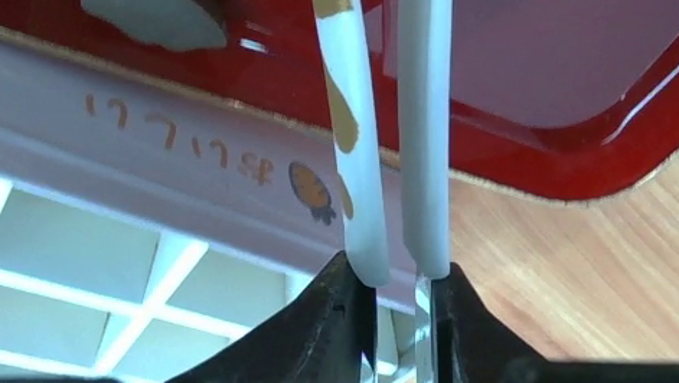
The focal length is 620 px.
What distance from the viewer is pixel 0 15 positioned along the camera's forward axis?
0.156 m

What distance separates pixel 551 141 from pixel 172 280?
0.130 metres

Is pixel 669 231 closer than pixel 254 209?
No

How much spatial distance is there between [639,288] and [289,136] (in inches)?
7.59

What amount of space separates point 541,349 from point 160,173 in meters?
0.240

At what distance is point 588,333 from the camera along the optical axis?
1.027ft

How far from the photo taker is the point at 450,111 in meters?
0.201

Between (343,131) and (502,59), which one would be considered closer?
(343,131)

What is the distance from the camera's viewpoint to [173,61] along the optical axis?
0.168 m

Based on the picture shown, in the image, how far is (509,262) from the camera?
0.866 feet

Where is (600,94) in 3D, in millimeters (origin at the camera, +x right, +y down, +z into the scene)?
(87, -32, 196)

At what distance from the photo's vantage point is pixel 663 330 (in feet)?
1.031

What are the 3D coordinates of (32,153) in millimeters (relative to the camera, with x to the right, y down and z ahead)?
(-67, -8, 146)

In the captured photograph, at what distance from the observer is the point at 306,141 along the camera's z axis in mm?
200

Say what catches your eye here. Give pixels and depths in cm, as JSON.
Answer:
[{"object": "divided box", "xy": [33, 104], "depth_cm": 15.4}]

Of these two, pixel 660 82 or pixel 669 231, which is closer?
pixel 660 82

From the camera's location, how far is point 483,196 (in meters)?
0.232
